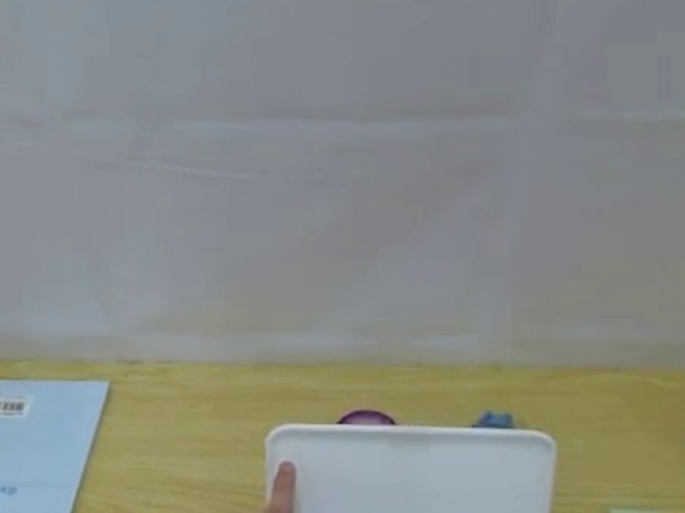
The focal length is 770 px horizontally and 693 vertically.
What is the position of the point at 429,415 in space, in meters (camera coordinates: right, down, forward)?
(0.075, 0.150, 0.654)

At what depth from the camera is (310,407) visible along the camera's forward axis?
65.8cm

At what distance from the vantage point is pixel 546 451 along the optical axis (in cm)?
53.4

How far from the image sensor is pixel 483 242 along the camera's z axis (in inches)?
24.04

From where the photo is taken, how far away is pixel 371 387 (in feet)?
2.243

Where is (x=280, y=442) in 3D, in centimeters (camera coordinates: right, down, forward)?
(-4.4, 14.7, 54.1)

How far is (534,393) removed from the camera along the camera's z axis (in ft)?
2.210

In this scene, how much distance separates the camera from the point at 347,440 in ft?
1.792

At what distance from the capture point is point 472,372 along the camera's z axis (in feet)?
2.284

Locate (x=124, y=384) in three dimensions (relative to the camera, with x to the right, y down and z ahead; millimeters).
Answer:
(-192, 124, 666)

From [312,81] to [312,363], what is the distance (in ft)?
0.952

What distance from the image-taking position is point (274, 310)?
2.156 feet

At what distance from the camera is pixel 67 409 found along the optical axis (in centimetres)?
63.6
